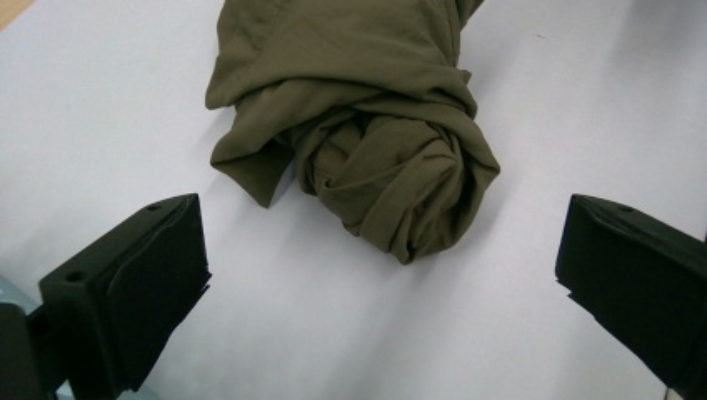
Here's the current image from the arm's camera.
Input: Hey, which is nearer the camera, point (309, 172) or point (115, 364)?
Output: point (115, 364)
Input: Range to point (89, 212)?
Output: 0.216 m
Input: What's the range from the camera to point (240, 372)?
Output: 0.179 m
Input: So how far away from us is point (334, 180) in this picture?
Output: 0.158 m
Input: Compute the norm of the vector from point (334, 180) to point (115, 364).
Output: 0.108 m
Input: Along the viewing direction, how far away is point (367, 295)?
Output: 0.189 m
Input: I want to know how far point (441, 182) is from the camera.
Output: 0.159 m
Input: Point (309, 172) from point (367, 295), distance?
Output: 0.071 m
